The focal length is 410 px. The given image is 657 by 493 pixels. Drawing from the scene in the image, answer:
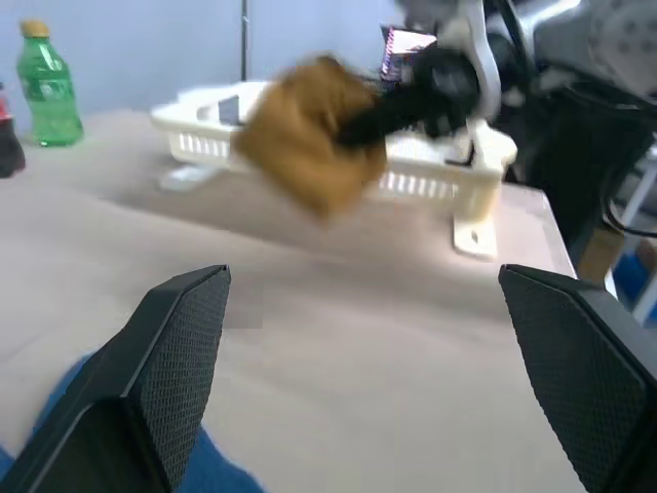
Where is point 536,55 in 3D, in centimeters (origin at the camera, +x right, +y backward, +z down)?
(14.4, -27.8, -13.5)

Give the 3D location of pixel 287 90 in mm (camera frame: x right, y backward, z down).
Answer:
(-25, -244, -97)

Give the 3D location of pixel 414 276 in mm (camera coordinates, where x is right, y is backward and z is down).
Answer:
(78, -376, 26)

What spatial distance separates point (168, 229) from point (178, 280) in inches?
14.09

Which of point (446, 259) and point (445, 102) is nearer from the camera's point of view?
point (445, 102)

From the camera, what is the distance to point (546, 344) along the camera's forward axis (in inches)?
3.19

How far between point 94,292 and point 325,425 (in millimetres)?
218

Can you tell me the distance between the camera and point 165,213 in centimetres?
44.5

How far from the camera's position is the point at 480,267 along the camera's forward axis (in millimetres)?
399

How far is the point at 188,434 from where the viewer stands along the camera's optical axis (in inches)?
2.89

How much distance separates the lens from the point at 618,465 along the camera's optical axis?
0.060 metres

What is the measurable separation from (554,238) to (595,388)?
453 millimetres

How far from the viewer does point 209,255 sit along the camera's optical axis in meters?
0.381

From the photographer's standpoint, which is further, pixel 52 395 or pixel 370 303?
pixel 370 303

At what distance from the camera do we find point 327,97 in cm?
24.5

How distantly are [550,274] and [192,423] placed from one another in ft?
0.261

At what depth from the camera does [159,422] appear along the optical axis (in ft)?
0.205

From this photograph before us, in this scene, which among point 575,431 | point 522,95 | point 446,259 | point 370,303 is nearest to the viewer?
point 575,431

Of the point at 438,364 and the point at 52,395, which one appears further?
the point at 438,364

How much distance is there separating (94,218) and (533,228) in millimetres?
496

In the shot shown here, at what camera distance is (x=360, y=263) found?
38.9cm

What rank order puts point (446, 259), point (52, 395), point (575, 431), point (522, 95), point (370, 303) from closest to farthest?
point (575, 431)
point (52, 395)
point (522, 95)
point (370, 303)
point (446, 259)
